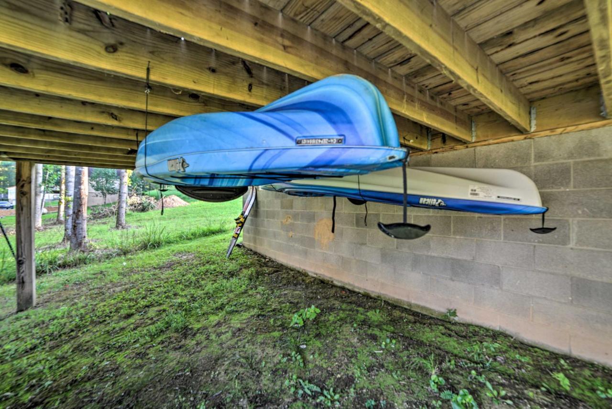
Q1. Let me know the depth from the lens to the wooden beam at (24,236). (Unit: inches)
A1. The distance from the camera to the wooden beam at (24,236) is 105.5 inches.

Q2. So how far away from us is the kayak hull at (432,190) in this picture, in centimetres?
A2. Along the camera's viewing axis, the kayak hull at (432,190) is 178.5 centimetres out.

